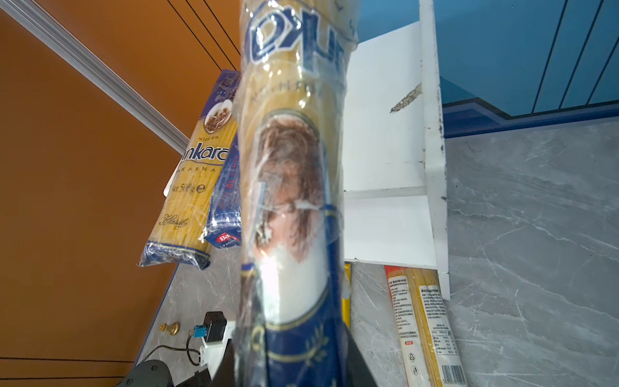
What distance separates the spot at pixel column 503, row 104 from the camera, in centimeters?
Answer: About 49.5 cm.
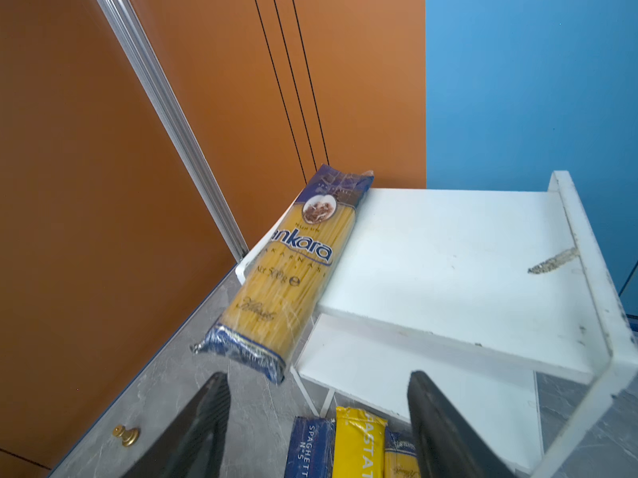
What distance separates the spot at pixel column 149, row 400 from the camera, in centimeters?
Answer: About 60.4 cm.
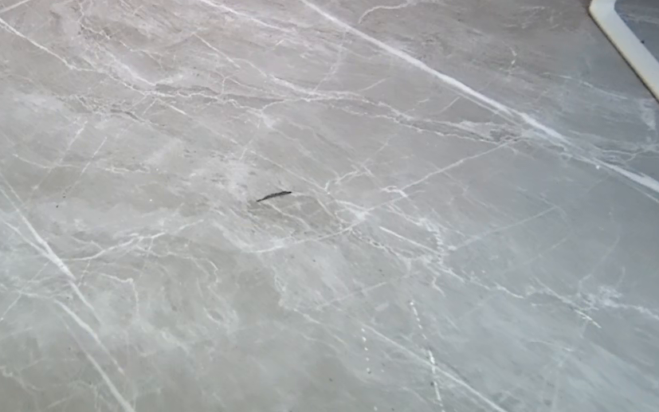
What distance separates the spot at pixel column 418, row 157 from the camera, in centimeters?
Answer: About 25.5 cm.
